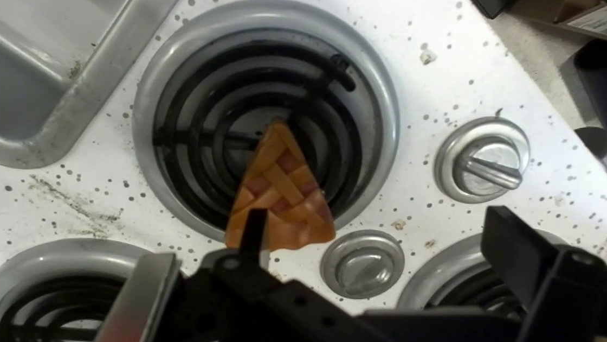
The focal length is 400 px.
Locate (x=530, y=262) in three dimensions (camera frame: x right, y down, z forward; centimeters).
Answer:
(7.3, 2.9, 12.6)

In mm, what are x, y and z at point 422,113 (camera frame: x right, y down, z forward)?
(64, -31, 212)

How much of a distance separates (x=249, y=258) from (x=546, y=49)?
90.0 centimetres

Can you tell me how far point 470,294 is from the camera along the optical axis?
0.822 feet

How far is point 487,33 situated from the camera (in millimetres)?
195

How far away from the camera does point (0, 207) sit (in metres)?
0.22

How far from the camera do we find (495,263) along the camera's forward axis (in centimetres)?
15.0

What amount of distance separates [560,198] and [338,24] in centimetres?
17.7

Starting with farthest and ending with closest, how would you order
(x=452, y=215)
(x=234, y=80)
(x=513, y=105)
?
(x=452, y=215) > (x=513, y=105) > (x=234, y=80)

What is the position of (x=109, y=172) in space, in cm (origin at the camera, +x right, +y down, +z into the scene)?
(-10.4, 0.1, 21.5)

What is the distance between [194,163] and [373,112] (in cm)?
9.4

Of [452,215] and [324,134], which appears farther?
[452,215]

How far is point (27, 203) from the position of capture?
0.720 feet

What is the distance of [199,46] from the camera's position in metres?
0.18

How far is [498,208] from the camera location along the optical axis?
0.15 meters

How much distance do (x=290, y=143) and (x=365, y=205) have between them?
66mm

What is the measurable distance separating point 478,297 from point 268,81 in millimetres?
188

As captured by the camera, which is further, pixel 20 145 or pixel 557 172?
pixel 557 172

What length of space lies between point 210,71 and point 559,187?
8.44 inches

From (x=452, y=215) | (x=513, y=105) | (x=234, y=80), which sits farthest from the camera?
(x=452, y=215)

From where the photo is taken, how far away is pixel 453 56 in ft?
0.65

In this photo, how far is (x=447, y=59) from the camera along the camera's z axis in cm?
20.0

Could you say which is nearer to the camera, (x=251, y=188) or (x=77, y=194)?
(x=251, y=188)
